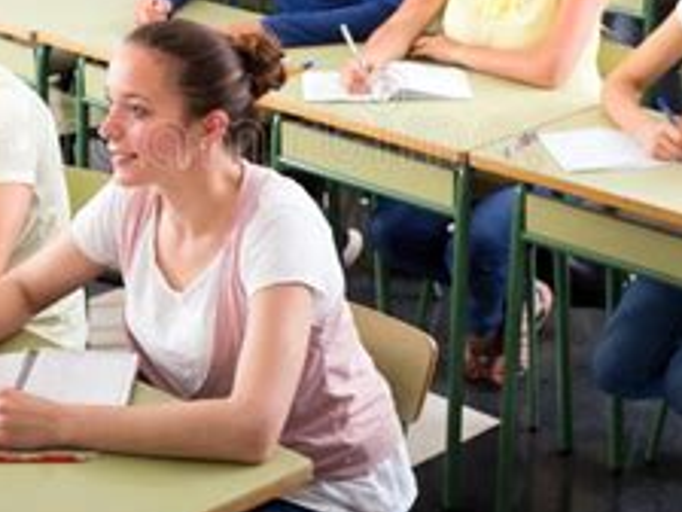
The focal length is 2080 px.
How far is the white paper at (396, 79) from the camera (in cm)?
440.2
